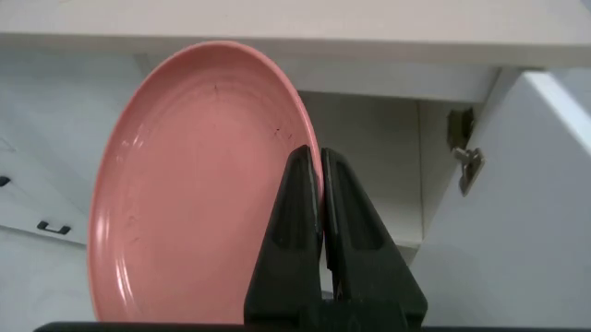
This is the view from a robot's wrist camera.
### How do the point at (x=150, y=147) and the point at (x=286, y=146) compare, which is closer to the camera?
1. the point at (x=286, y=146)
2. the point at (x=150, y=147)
1. the point at (x=286, y=146)

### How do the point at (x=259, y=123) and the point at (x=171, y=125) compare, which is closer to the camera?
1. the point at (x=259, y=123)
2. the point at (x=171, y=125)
1. the point at (x=259, y=123)

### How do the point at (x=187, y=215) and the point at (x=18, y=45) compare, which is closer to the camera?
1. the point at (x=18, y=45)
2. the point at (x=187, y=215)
2. the point at (x=187, y=215)

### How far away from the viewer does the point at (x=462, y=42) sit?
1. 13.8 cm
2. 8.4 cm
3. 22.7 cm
3. 22.7 cm

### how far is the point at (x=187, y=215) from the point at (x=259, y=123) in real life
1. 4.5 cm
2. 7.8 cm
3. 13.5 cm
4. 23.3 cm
2. 7.8 cm

